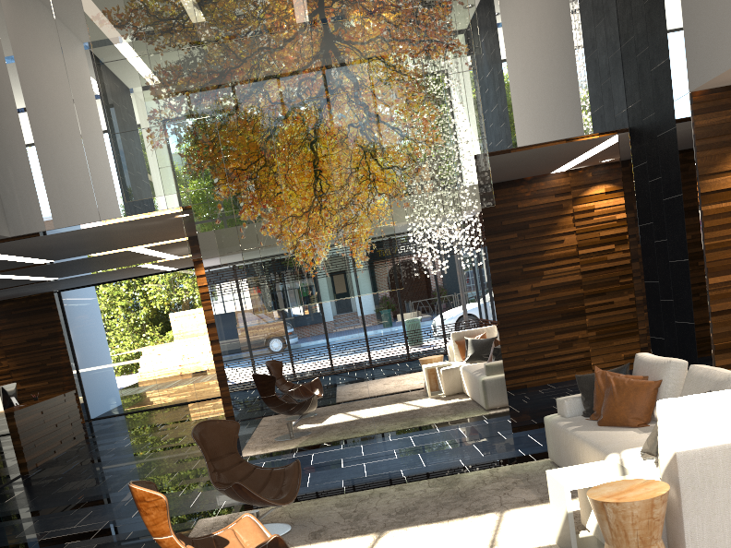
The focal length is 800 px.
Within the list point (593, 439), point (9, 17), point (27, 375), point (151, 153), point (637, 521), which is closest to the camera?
point (637, 521)

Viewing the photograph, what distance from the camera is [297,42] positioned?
23.8ft

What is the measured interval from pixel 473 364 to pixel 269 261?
7.89 ft

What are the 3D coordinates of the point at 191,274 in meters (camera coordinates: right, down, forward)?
(-3.67, 0.03, 17.14)

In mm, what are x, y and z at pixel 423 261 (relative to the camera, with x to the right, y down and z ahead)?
(575, -109, 8151)

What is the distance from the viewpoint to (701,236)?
687 cm

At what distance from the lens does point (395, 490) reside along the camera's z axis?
6.54 metres

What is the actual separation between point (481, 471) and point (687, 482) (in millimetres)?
2997

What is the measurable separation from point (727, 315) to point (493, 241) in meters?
4.54

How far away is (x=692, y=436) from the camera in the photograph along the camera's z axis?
400cm

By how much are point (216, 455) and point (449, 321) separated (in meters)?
3.04

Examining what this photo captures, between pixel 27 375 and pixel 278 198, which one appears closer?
pixel 278 198

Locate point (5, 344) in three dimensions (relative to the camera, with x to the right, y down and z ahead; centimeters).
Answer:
(-751, 146, 1664)

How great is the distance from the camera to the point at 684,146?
7.06m

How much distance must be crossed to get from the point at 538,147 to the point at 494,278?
295 centimetres

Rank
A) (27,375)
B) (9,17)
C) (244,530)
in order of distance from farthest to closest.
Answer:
(27,375)
(9,17)
(244,530)

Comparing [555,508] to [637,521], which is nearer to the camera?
[637,521]

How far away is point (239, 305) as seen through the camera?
808 centimetres

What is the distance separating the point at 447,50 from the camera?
7.28m

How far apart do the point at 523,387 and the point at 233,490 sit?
642 centimetres

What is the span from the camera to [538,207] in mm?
11165

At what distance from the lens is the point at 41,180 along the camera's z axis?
8.06 metres
